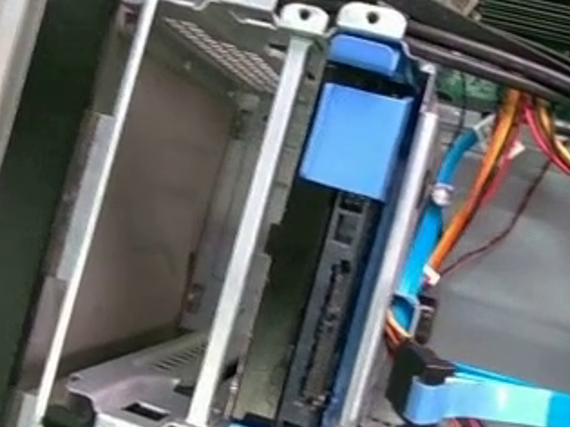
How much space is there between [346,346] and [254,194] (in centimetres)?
4.8

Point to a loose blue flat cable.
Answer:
(494, 402)

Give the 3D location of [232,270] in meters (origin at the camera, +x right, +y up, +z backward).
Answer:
(-0.014, -0.015, -0.193)

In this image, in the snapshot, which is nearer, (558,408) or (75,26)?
(558,408)

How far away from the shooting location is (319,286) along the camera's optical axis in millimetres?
189

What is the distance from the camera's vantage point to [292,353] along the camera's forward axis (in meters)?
0.189

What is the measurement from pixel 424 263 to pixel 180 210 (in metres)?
0.112

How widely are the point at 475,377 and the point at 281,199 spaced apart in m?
0.074

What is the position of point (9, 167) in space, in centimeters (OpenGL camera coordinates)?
(-7.1, 1.2, -18.8)

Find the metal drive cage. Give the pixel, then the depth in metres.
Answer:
[199, 306], 0.351 metres

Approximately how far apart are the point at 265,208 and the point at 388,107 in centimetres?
4.2

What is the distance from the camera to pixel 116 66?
18.7 centimetres

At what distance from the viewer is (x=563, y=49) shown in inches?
11.93

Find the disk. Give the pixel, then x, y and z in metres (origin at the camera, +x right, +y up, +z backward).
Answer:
(323, 245), at (0.010, -0.008, -0.188)

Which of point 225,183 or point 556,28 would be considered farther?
point 225,183

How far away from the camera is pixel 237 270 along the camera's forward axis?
19.3 centimetres

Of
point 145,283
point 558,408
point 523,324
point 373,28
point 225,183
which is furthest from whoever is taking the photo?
point 225,183

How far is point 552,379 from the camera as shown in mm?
317

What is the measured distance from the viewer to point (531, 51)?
9.71 inches

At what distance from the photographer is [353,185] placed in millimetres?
183
